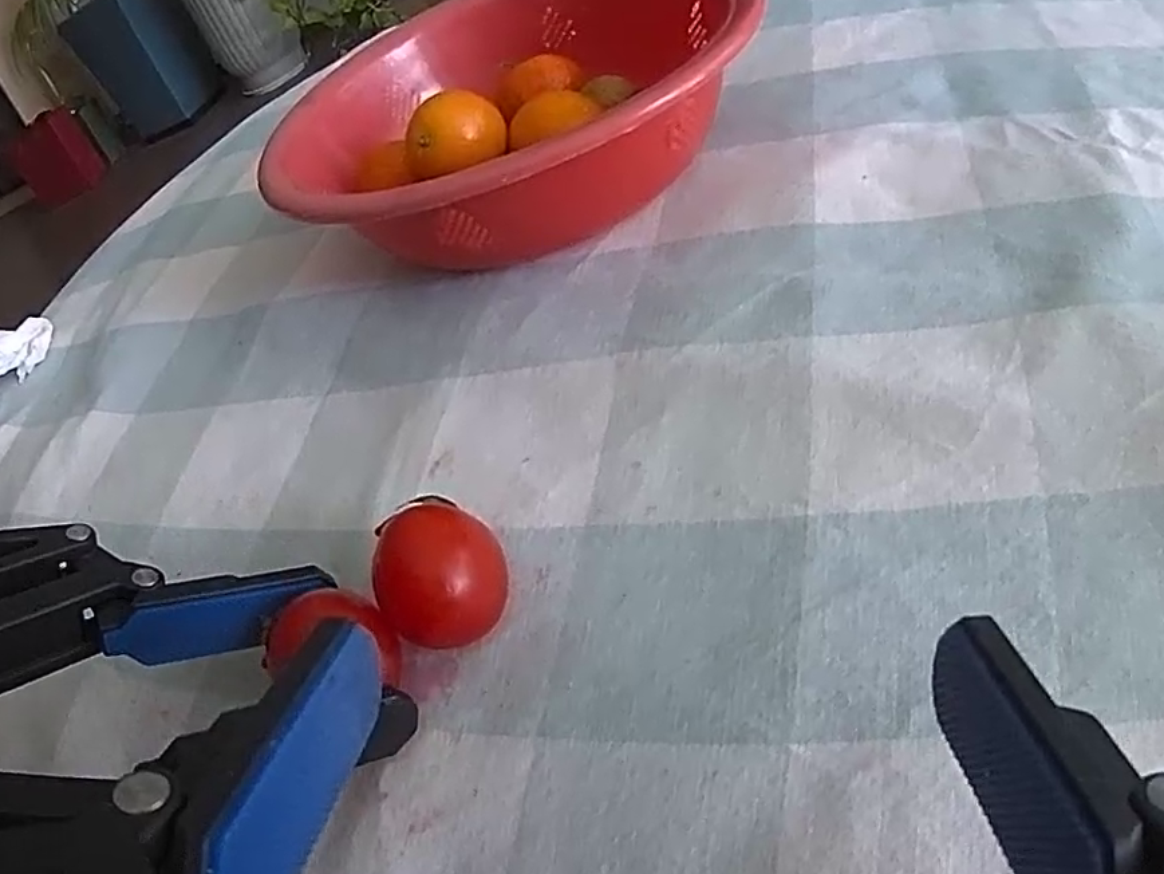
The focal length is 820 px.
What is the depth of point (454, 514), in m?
0.178
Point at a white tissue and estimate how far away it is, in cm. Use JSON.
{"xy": [19, 350], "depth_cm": 34.6}
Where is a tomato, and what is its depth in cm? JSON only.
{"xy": [435, 562], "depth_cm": 16.9}
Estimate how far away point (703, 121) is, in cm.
26.4
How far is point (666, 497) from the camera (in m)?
0.196
